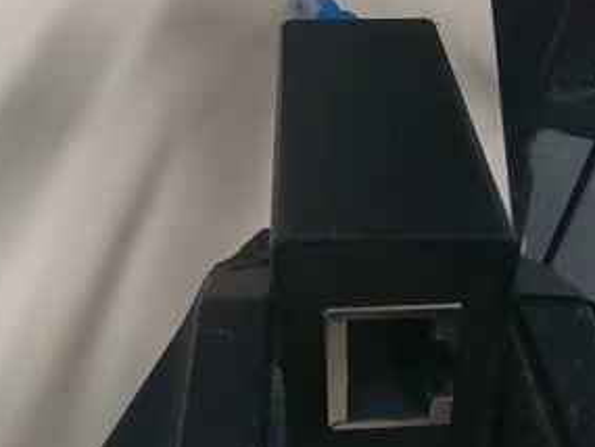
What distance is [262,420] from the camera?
0.212 ft

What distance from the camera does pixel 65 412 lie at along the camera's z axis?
18.4 cm

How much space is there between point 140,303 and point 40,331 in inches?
1.10

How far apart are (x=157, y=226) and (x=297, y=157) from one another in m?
0.16

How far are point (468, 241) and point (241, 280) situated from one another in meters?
0.02

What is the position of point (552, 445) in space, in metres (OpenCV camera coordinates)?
(0.020, 0.017, 0.064)

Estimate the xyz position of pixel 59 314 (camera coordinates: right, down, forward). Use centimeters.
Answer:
(-5.7, 2.2, 20.0)

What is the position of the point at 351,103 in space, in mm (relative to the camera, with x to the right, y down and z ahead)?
(6, -13, 90)

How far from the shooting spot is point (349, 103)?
0.297 feet

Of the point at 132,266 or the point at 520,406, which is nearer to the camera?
the point at 520,406

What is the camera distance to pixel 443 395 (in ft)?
0.25

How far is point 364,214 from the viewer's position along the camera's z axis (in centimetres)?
7.2

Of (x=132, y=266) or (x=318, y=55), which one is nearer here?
(x=318, y=55)

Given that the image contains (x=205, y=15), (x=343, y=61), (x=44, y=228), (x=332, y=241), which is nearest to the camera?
(x=332, y=241)

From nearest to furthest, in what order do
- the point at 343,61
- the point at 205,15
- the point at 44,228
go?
the point at 343,61 < the point at 44,228 < the point at 205,15

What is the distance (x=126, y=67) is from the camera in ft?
0.91

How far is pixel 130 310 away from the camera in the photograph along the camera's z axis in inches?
8.29

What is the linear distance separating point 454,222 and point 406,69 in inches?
1.26

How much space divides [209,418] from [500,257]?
2.7cm

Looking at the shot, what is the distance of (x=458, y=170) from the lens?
0.08 metres

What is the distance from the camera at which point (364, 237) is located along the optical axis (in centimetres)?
6.9
